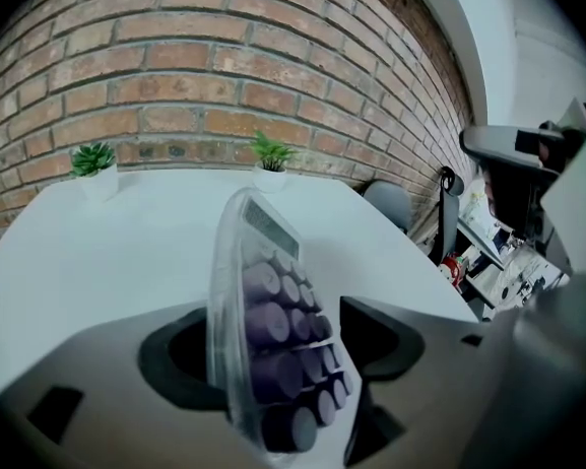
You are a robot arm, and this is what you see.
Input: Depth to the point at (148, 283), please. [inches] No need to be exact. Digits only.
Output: 4
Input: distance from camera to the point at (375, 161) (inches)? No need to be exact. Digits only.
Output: 18
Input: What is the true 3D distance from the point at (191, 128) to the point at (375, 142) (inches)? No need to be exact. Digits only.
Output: 19
